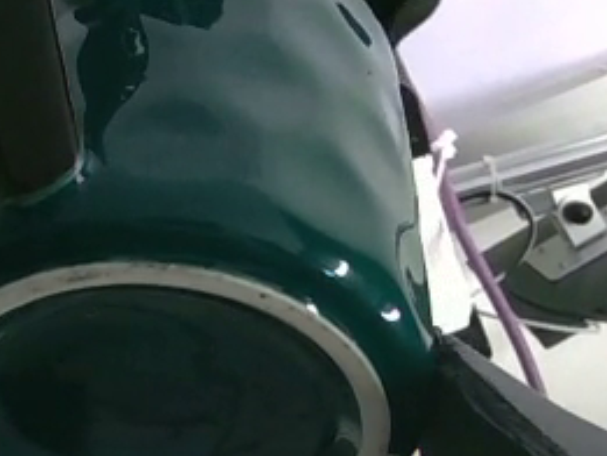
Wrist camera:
In the real scene, the point at <89, 138> and the point at <280, 257> are separated by 3.0 cm, point to point.
In camera coordinates, the point at <82, 350> has a depth of 12.3 cm.
The distance between the lens and the point at <280, 257> is 11.3 cm.
Between the point at <547, 103> and the point at <454, 319>, the object deeper in the scene is the point at <547, 103>.
As the crow flies, the point at <547, 103> to the point at <82, 350> is 87.6 cm.
The point at <89, 138> sits 11.8 cm from the camera.
The straight-line distance between the point at <454, 319> and the point at <531, 154> is 41.7 cm.
